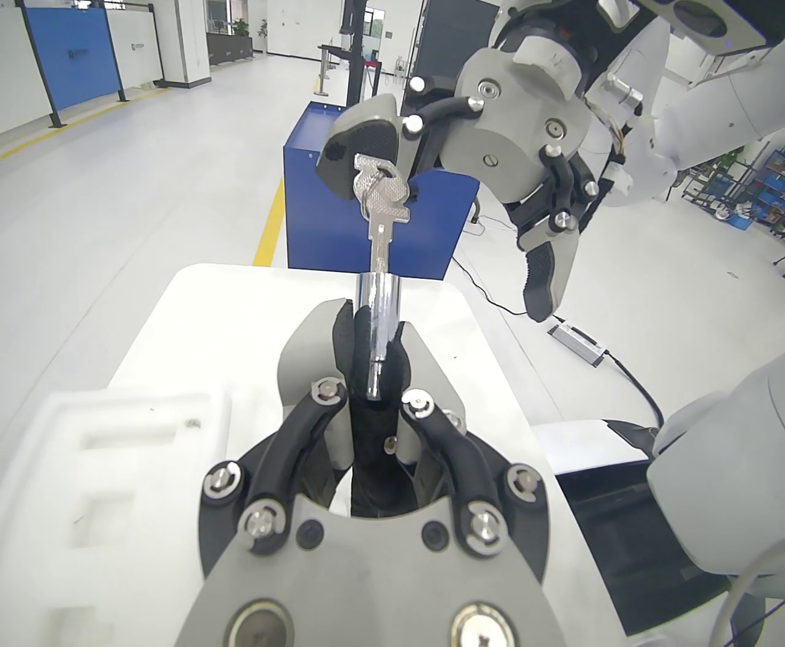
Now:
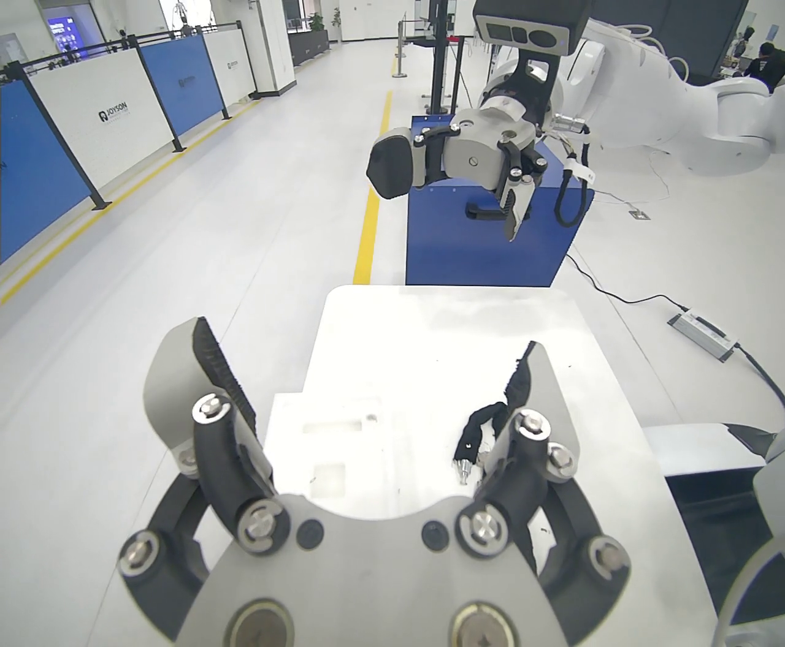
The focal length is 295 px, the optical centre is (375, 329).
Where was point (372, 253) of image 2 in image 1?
[273, 254]
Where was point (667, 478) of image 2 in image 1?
[556, 476]
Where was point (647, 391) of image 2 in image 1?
[534, 394]
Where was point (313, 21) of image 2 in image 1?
[238, 26]
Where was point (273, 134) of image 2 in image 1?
[174, 123]
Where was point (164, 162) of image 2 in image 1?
[36, 137]
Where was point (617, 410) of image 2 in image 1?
[504, 403]
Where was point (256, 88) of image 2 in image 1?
[163, 76]
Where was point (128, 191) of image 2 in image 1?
out of view
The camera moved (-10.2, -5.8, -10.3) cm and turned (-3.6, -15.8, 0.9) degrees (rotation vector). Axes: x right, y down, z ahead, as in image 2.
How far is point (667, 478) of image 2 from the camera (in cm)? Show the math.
Match in image 1: (556, 476)
Lens distortion: too large to triangulate
Estimated depth: about 63.0 cm
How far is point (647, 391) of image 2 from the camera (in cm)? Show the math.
Match in image 1: (534, 394)
Lens distortion: too large to triangulate
Estimated depth: about 120.0 cm
